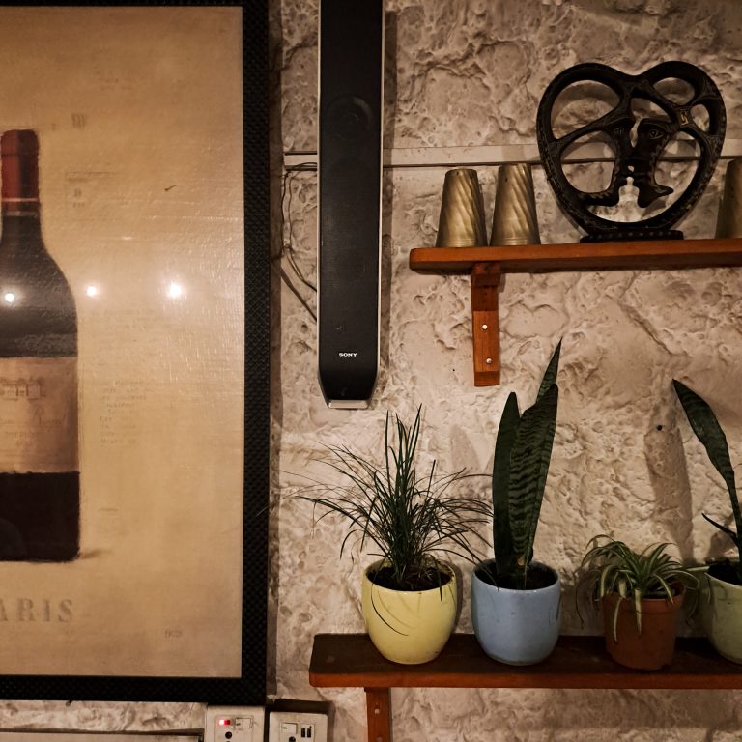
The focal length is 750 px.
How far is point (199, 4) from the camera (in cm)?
104.5
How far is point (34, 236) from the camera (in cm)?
105.9
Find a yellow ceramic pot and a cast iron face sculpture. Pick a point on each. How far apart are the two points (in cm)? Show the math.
Yellow ceramic pot: at (410, 618), depth ≈ 95.9 cm
Cast iron face sculpture: at (635, 145), depth ≈ 103.1 cm
Difference across the image ≈ 69.6 cm
Depth difference = 103.1 - 95.9 = 7.2 cm
Distance = √(difference across the image² + depth difference²) = √(69.6² + 7.2²) = 70.0 cm
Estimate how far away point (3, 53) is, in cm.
105.0
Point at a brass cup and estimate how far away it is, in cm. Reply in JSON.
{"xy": [515, 208], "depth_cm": 99.8}
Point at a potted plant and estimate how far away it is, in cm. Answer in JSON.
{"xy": [515, 522], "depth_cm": 96.6}
